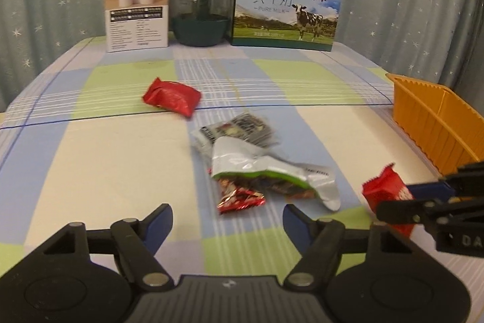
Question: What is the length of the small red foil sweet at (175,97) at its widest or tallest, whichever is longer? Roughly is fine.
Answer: 64 millimeters

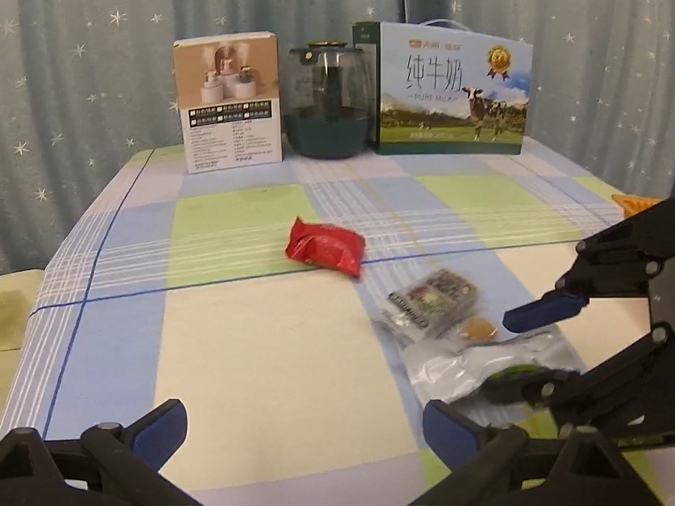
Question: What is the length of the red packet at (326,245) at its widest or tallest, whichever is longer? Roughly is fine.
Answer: 60 millimeters

